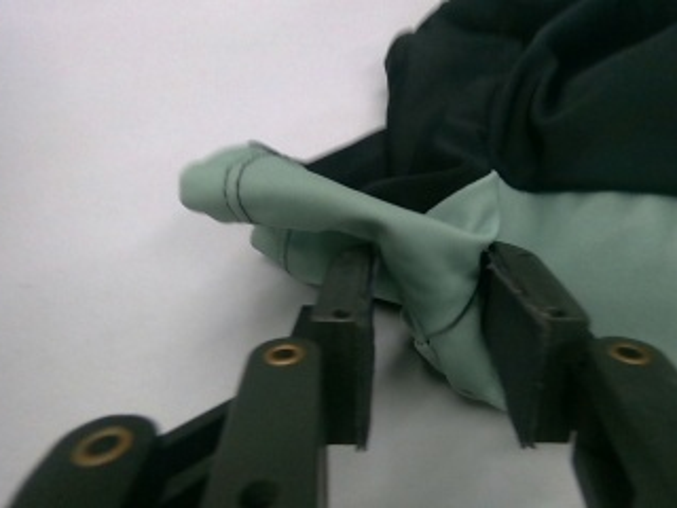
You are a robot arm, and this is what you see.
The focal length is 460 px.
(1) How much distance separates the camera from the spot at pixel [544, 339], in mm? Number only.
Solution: 70
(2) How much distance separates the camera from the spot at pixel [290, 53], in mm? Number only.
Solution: 218
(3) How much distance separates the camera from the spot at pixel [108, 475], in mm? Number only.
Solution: 55
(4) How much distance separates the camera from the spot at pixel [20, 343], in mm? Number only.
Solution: 137
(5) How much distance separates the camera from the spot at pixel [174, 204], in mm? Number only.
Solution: 166
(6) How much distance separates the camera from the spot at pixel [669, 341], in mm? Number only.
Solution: 104
